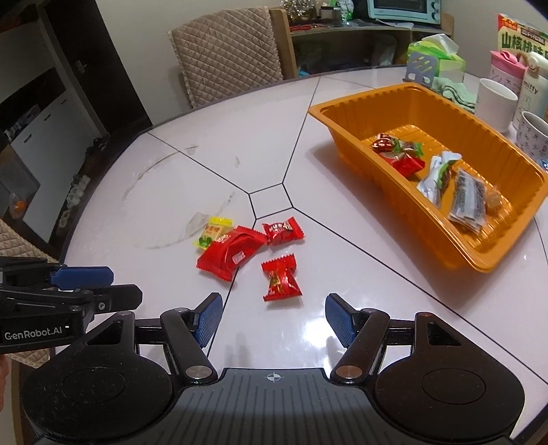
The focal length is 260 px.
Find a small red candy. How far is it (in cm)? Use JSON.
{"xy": [278, 232], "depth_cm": 25.4}
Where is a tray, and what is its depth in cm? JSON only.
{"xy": [408, 112], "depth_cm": 33.9}
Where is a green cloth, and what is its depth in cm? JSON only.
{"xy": [455, 91], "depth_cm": 35.4}
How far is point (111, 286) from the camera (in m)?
0.147
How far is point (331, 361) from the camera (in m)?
0.193
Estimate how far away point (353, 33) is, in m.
1.032
